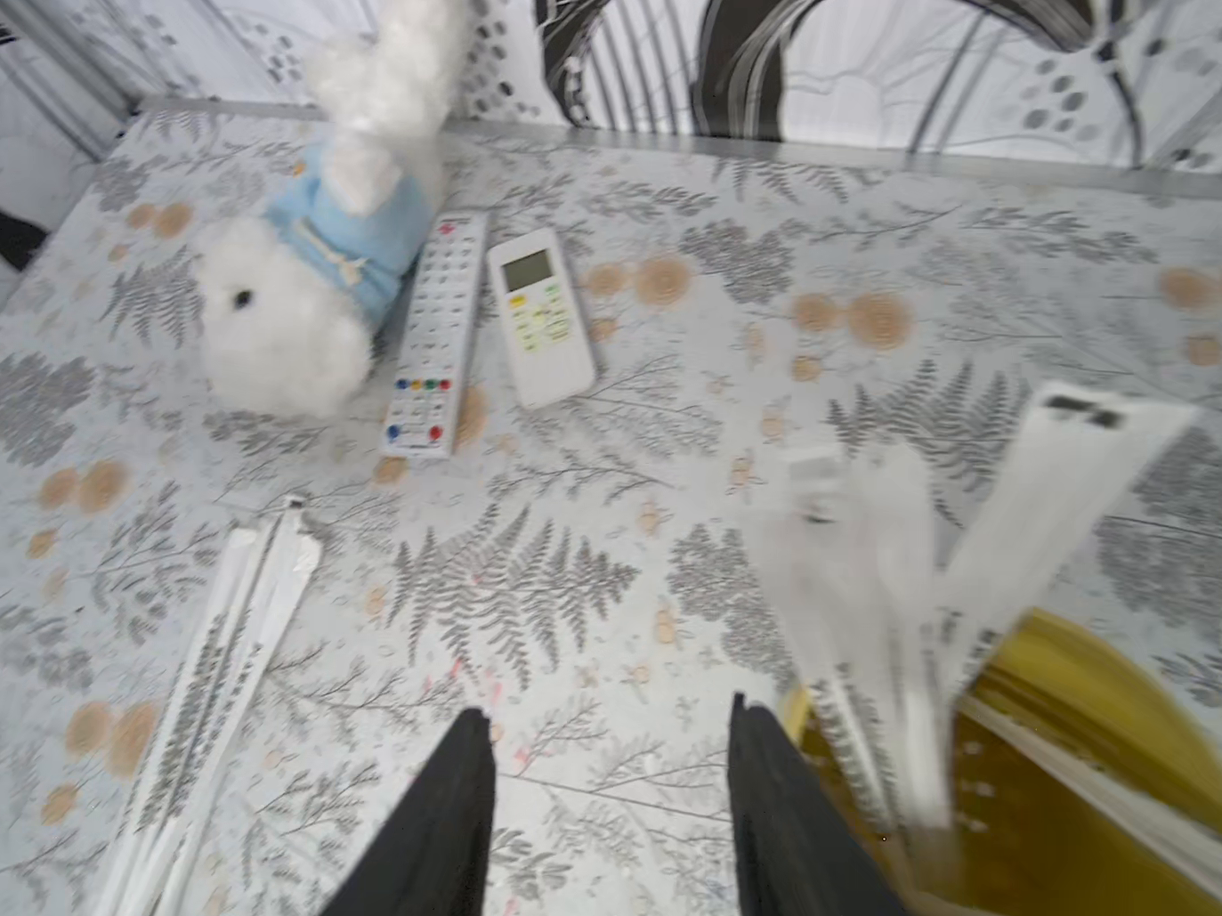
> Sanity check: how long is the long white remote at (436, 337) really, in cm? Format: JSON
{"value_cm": 17.9}
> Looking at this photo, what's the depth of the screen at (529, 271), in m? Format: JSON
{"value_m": 0.432}
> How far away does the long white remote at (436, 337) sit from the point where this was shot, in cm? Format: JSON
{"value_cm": 41.9}
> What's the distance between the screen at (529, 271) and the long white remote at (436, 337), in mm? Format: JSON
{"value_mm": 79}
